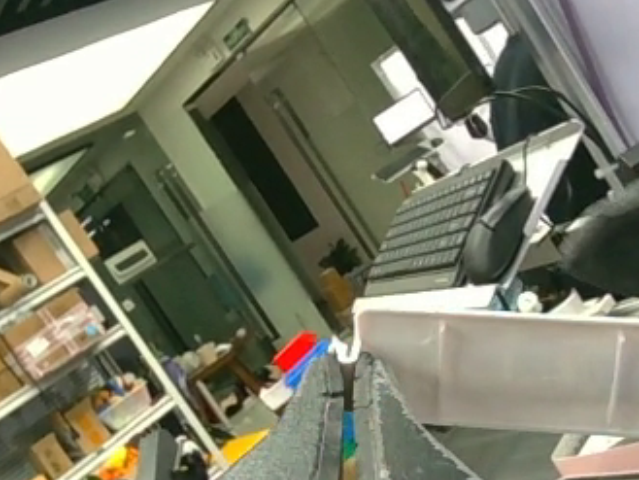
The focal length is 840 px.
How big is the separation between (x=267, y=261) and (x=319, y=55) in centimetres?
133.1

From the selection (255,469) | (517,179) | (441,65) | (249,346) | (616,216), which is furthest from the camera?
(249,346)

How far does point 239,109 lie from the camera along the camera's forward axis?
5.342m

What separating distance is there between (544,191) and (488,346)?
61.8 centimetres

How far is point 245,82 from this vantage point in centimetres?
531.4

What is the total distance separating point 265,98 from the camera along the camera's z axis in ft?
17.395

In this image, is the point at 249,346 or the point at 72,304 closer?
the point at 72,304

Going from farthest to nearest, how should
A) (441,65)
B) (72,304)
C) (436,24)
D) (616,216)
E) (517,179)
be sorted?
1. (72,304)
2. (517,179)
3. (441,65)
4. (436,24)
5. (616,216)

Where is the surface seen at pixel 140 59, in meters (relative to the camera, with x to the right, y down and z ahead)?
(-1.052, -1.069, 5.084)

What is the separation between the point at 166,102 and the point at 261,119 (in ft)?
2.043

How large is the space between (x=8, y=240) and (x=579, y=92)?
121.32 inches

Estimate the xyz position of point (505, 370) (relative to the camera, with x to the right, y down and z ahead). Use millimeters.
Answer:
(32, 22, 139)

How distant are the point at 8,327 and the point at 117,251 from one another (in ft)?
6.699

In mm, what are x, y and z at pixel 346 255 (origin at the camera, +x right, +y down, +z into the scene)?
(181, 102, 5334)

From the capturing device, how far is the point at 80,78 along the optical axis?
4834mm

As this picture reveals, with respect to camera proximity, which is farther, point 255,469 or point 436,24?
point 436,24

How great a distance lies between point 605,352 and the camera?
137 mm

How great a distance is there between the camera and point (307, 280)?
536.8cm

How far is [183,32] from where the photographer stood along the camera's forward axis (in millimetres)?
5164

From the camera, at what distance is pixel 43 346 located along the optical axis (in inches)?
130.23

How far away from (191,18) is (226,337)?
1968 mm

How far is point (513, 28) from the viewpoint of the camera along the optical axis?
2.530 feet

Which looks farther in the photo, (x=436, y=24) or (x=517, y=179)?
(x=517, y=179)
